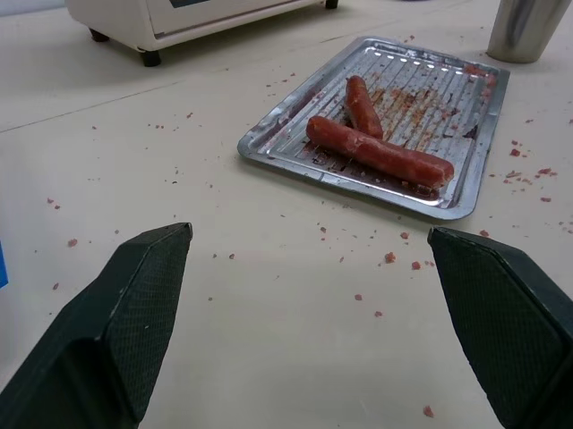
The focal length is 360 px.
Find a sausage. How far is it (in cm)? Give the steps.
Position in the image: (428, 170)
Endpoints: (306, 129), (451, 179)
Span in pixels = sqrt((451 - 306)^2 + (179 - 129)^2) = 153 px
True span: about 9.0 cm
Distance = focal length * true span / span in pixels = 360 * 9.0 / 153 = 21.2 cm
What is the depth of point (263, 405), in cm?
11.8
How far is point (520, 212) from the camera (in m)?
0.198
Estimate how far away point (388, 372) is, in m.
0.125
